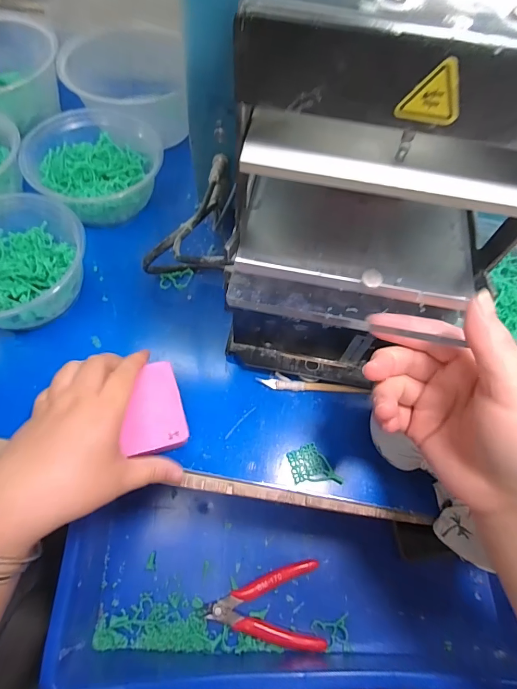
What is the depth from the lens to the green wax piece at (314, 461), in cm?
31.0
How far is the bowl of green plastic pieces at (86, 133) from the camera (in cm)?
40.8
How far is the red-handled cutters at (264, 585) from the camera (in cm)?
37.9
